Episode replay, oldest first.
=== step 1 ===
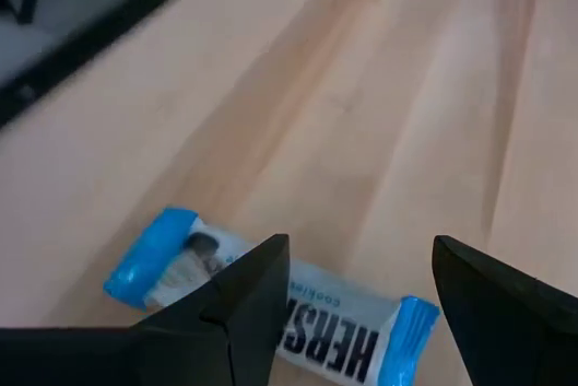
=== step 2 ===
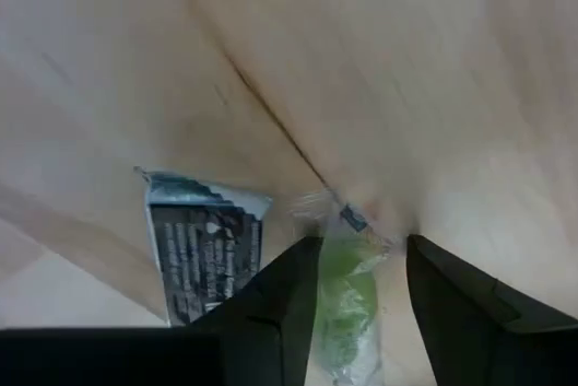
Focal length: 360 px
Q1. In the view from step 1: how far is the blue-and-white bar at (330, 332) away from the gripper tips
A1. The gap between the jaw tips and the blue-and-white bar at (330, 332) is about 2.5 cm.

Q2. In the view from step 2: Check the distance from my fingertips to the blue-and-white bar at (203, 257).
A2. The straight-line distance between the gripper tips and the blue-and-white bar at (203, 257) is 4.9 cm.

